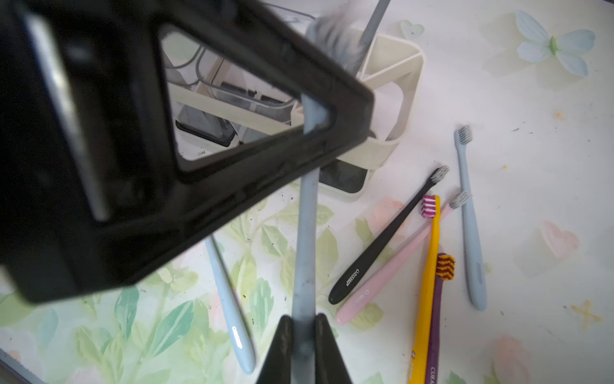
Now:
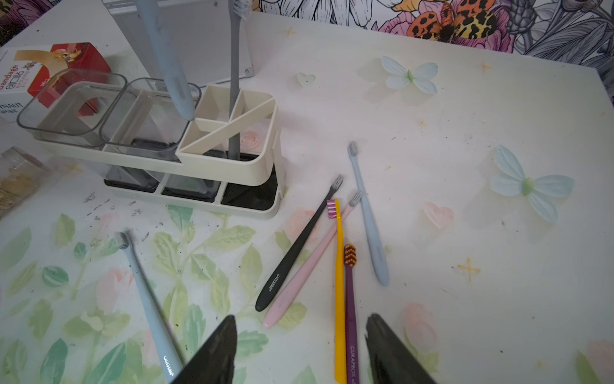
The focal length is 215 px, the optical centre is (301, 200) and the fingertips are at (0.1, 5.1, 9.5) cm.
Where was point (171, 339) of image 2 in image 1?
[238, 309]
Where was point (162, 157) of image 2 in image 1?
[267, 113]
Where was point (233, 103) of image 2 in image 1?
[364, 51]
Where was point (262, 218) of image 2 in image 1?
[343, 200]
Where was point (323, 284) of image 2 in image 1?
[405, 291]
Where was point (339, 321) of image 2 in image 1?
[421, 336]
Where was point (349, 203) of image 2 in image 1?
[448, 203]
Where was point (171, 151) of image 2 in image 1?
[284, 109]
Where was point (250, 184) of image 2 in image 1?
[364, 168]
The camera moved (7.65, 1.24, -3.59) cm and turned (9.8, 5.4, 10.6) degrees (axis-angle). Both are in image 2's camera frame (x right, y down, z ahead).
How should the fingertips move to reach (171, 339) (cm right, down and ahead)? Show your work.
In image 1: (238, 309)
Lens distortion: small
Corrected for the turn = (238, 309) rotated by (-9.8, -5.4, -10.6) degrees = (235, 378)
Shift in x = 235 - 171 = 64 px
Pixels from centre = 235 - 301 = -66 px
Depth = (focal length · move right - pixels from centre · move ahead) / shift = (215 · 7.65 - (-66) · (-3.59)) / 64 = (1644.75 - 236.94) / 64 = 1407.81 / 64 = 22.0 cm
Right of the camera ≈ -13.3 cm
Down from the camera ≈ 13.3 cm
Offset = (right, down, depth) - fingertips = (-13.3, 13.3, 22.0) - (0.1, 5.1, 9.5) = (-13.4, 8.2, 12.5) cm
Between the fingers? no
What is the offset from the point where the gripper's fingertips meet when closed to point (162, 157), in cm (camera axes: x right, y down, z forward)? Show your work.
In image 1: (267, 113)
Lens distortion: small
Corrected for the turn = (267, 113) rotated by (-9.8, -5.4, -10.6) degrees = (236, 161)
Shift in x = 236 - 162 = 74 px
Pixels from centre = 236 - 301 = -65 px
Depth = (focal length · move right - pixels from centre · move ahead) / shift = (215 · 7.65 - (-65) · (-3.59)) / 74 = (1644.75 - 233.35) / 74 = 1411.4 / 74 = 19.1 cm
Right of the camera ≈ -12.3 cm
Down from the camera ≈ -3.6 cm
Offset = (right, down, depth) - fingertips = (-12.3, -3.6, 19.1) - (0.1, 5.1, 9.5) = (-12.4, -8.7, 9.6) cm
Between the fingers? no
